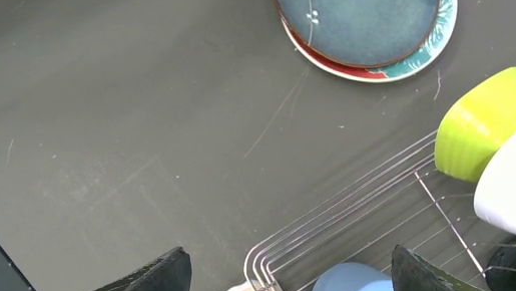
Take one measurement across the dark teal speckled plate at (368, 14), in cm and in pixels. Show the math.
Actual size ≈ 18.9 cm
Opposite edges: (281, 13), (436, 13)
Size in pixels = 436 - 281 = 155 px
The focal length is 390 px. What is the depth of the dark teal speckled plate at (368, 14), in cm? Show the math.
Distance from the camera = focal length * actual size / size in pixels = 390 * 18.9 / 155 = 47.6 cm
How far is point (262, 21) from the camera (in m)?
0.48
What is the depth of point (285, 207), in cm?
44.4
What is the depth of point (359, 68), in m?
0.46
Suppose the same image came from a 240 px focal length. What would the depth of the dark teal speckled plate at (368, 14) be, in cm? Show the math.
Distance from the camera = focal length * actual size / size in pixels = 240 * 18.9 / 155 = 29.3 cm
